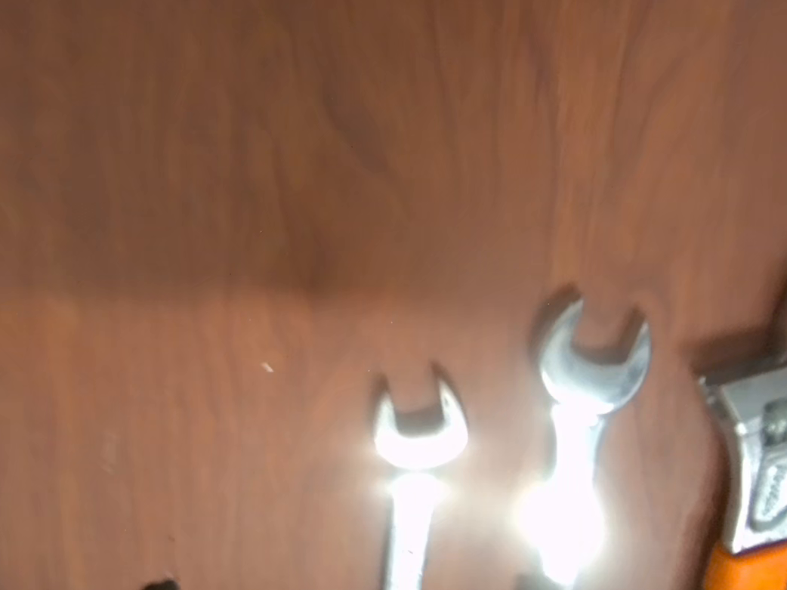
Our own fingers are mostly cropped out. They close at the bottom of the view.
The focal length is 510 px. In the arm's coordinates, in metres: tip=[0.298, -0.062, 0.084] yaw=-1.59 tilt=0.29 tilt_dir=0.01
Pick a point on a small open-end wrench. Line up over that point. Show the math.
Small open-end wrench: at (415, 452)
Where the gripper would land: (356, 424)
Gap right in the picture ≈ 0.019 m
Gap up in the picture ≈ -0.009 m
Picture right, in the arm's axes = (cos(yaw), sin(yaw)) = (cos(-1.59), sin(-1.59)) = (-0.019, -1.000)
Picture up, in the arm's axes = (-sin(yaw), cos(yaw)) = (1.000, -0.019)
Move = gap right × picture right + gap up × picture up = 0.019 × (-0.019, -1.000) + (-0.009) × (1.000, -0.019) = (-0.009, -0.019) m
Goal = tip + move = (0.298, -0.062) + (-0.009, -0.019) = (0.289, -0.081) m
Distance to move = √((-0.009)² + (-0.019)²) = 0.021 m
Already lined up (within 0.02 m)? 0.021 ≥ 0.02, so no
